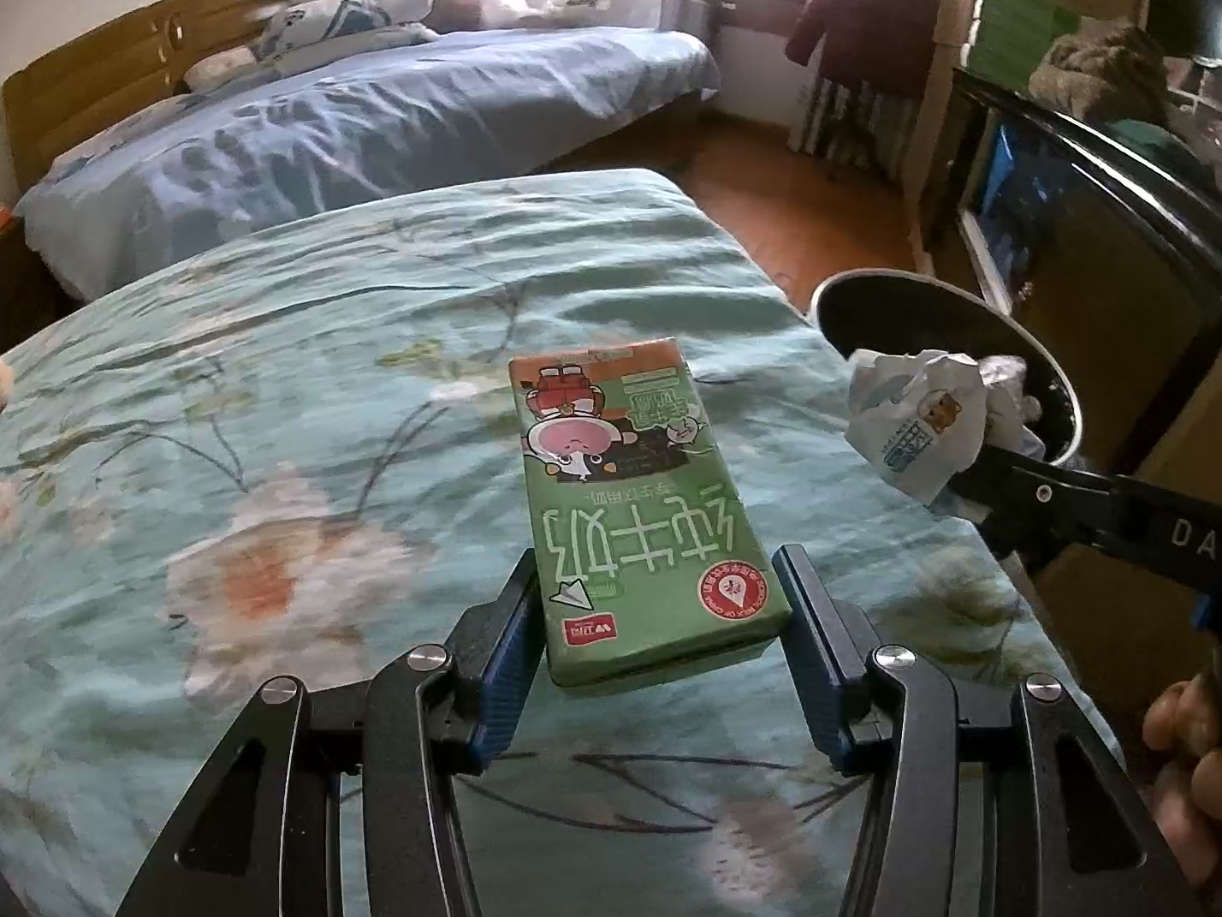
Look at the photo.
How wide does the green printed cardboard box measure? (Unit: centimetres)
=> About 4.5 cm
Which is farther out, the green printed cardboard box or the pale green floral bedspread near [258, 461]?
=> The pale green floral bedspread
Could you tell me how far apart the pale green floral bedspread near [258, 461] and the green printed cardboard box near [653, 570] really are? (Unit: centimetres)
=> About 18.0 cm
